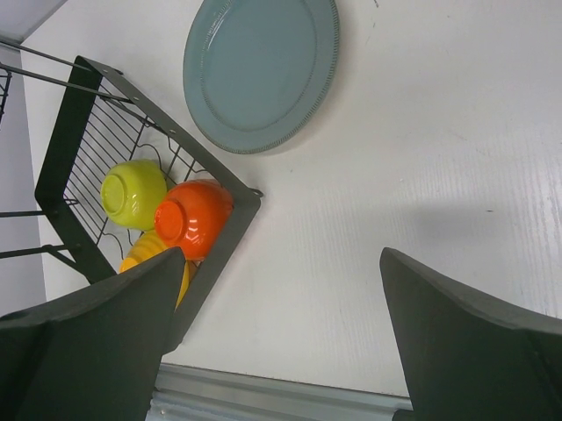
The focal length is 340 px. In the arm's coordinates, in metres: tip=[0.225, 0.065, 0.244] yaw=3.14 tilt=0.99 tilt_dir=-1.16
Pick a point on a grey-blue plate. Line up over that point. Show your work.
Grey-blue plate: pixel (259, 70)
Going straight down, the gripper lands at: (401, 228)
Offset right in the image ≈ -0.156 m
Offset up in the image ≈ 0.187 m
Image right, in the arm's axes = (cos(yaw), sin(yaw)) = (cos(3.14), sin(3.14)) = (-1.000, 0.002)
Image up, in the arm's axes = (-sin(yaw), cos(yaw)) = (-0.002, -1.000)
Move = offset right × image right + offset up × image up = -0.156 × (-1.000, 0.002) + 0.187 × (-0.002, -1.000) = (0.156, -0.187) m
New position = tip + move = (0.225, 0.065) + (0.156, -0.187) = (0.381, -0.122) m
Length of the move = √(0.156² + (-0.187)²) = 0.244 m
Lined up to begin with (within 0.02 m)? 0.244 ≥ 0.02, so no
